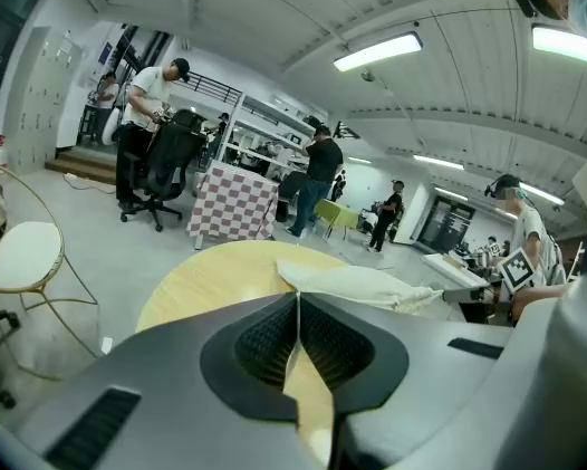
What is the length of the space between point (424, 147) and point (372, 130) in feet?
4.783

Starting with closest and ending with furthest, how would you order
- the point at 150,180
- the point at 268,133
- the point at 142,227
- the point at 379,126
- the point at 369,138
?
the point at 150,180
the point at 142,227
the point at 268,133
the point at 379,126
the point at 369,138

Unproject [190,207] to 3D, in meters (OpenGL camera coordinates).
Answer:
(-1.429, 0.354, -2.096)

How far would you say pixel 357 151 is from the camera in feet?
16.537

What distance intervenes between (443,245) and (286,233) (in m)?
5.530

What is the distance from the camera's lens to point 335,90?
2651 mm

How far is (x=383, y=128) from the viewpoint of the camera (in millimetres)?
3394

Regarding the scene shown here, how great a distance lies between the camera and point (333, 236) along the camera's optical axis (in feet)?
11.765

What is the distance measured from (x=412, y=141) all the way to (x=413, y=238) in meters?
3.570

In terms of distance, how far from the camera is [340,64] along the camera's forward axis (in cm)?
145.3

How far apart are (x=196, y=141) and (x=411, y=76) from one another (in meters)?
2.911

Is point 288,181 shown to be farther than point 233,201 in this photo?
Yes

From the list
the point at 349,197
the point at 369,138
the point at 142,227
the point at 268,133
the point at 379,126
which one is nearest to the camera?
the point at 142,227

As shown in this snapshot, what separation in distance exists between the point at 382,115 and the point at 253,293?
155.88 inches

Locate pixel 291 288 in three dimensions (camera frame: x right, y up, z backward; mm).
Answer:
(-3, -111, -345)

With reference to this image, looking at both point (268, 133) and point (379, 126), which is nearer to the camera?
point (268, 133)

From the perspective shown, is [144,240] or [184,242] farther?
[184,242]

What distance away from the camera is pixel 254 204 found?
1.463 metres

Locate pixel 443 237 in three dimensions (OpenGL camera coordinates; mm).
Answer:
(5072, -236, -4609)

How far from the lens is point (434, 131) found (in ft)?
7.829

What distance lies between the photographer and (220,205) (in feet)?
4.383

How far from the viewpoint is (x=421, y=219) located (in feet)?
17.080

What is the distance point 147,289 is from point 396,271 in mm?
3559
